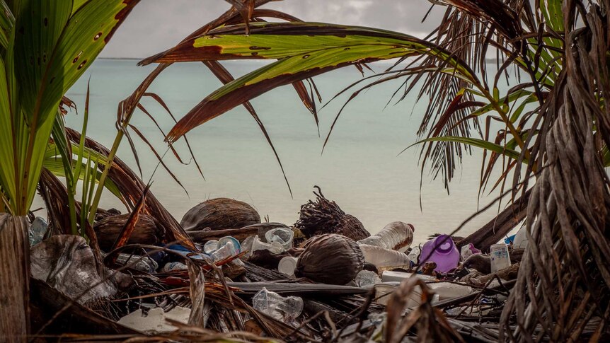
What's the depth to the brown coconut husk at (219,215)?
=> 3.10 m
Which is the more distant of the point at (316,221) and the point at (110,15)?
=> The point at (316,221)
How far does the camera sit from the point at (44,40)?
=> 1.50 m
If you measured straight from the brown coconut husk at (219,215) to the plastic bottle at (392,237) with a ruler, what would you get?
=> 0.64 m
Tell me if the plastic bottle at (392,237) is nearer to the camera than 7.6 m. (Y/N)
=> Y
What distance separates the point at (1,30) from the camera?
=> 1.64 m
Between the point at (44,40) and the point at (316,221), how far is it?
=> 1.85 m
